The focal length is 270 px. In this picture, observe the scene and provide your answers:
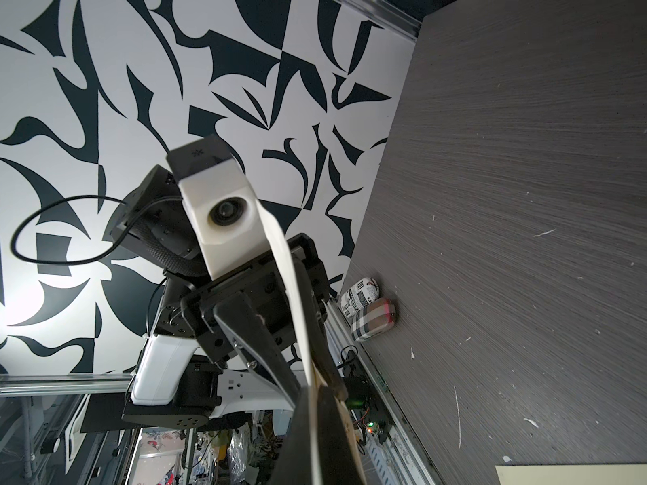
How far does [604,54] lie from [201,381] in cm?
67.9

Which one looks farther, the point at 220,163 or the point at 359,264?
the point at 359,264

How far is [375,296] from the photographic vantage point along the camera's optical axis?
2.031 ft

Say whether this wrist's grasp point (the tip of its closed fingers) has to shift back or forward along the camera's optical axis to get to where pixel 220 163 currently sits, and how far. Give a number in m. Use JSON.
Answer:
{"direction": "forward", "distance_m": 0.039}

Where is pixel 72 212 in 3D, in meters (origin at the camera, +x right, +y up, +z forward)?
(-0.548, 0.061, 0.589)

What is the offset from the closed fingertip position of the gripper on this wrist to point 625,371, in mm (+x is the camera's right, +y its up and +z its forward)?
(289, -63, 165)

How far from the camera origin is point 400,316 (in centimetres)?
56.3

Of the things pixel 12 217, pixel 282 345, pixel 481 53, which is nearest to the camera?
pixel 282 345

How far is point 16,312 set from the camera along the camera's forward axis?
2.023 ft

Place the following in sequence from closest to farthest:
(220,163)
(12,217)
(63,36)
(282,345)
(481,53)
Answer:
(220,163), (282,345), (481,53), (63,36), (12,217)

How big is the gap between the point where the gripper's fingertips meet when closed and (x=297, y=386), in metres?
0.053

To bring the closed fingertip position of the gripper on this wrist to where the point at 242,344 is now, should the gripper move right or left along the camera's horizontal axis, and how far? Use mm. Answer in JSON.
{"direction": "left", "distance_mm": 49}

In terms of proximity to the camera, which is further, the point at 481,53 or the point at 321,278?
the point at 481,53

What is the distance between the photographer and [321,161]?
2.405 ft

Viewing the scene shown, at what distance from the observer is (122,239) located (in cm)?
22.4

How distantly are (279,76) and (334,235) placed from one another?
414 millimetres

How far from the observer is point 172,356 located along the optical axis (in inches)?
13.79

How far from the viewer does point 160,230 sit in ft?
0.703

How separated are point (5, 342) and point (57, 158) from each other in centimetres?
44.1

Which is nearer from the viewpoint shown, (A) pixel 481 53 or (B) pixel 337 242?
(A) pixel 481 53

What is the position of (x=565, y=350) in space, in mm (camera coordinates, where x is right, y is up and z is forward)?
(272, -113, 304)

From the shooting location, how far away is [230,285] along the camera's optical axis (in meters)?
0.191

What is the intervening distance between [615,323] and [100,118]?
858 mm

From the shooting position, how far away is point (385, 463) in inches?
21.22

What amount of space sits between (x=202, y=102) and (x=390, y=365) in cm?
67.1

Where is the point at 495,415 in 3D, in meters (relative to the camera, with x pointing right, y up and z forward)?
(0.232, -0.217, 0.363)

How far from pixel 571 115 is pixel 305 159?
52.5 centimetres
